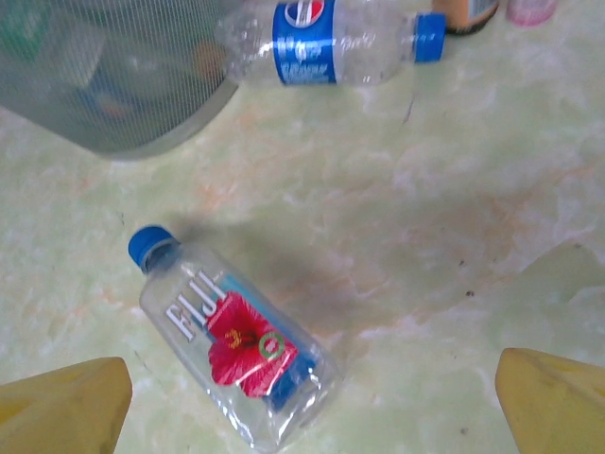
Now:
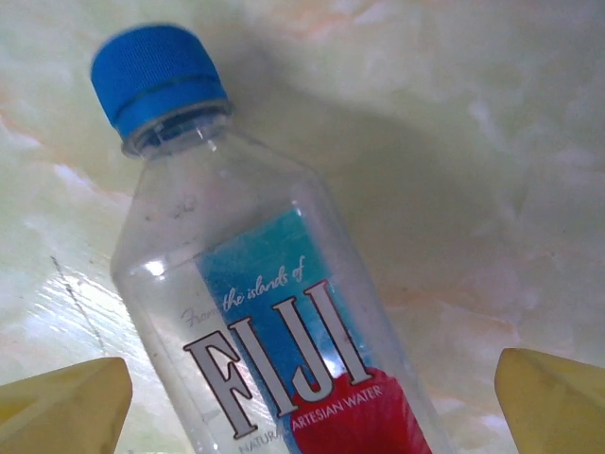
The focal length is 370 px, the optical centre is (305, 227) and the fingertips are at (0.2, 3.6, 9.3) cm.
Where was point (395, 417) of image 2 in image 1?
[240, 306]
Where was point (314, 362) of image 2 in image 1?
[208, 299]
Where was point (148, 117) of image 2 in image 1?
[145, 253]
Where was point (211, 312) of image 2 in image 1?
[169, 297]
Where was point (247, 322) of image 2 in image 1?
[181, 294]
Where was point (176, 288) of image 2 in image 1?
[156, 296]
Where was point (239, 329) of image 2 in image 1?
[179, 298]
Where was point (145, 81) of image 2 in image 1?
[142, 244]
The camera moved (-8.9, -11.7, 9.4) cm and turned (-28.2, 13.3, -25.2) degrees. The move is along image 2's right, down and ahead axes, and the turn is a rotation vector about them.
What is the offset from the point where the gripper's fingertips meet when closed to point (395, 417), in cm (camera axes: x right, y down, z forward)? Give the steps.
In image 1: (240, 306)
Lens distortion: small
Corrected for the turn = (240, 306) rotated by (28.2, -13.3, 25.2) degrees = (154, 63)
Disparity in y = 63 - 417 = -354 px
Pixels from centre = 63 - 227 = -164 px
Depth = (focal length × move down - pixels from centre × move ahead) / disparity = (370 × (-11.7) - (-164) × 9.4) / (-354) = (-4329 - (-1541.6)) / (-354) = -2787.4 / (-354) = 7.9 cm
Right of the camera = (x - centre x) × depth / focal length = (395 - 305) × 7.9 / 370 = 1.9 cm
Down from the camera = (y - centre y) × depth / focal length = (417 - 227) × 7.9 / 370 = 4.1 cm
From the fingertips = (right, down, depth) - fingertips = (1.9, 4.1, 7.9) - (0.2, 3.6, 9.3) = (1.7, 0.5, -1.4) cm
Is that point where the fingertips would close? yes
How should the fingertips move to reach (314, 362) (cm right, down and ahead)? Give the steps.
In image 1: (208, 299)
Lens distortion: small
Corrected for the turn = (208, 299) rotated by (28.2, -13.3, 25.2) degrees = (118, 36)
Disparity in y = 36 - 362 = -326 px
Pixels from centre = 36 - 227 = -191 px
Depth = (focal length × move down - pixels from centre × move ahead) / disparity = (370 × (-11.7) - (-191) × 9.4) / (-326) = (-4329 - (-1795.4)) / (-326) = -2533.6 / (-326) = 7.8 cm
Right of the camera = (x - centre x) × depth / focal length = (314 - 305) × 7.8 / 370 = 0.2 cm
Down from the camera = (y - centre y) × depth / focal length = (362 - 227) × 7.8 / 370 = 2.8 cm
From the fingertips = (right, down, depth) - fingertips = (0.2, 2.8, 7.8) - (0.2, 3.6, 9.3) = (0.0, -0.8, -1.5) cm
Is that point where the fingertips would close? maybe
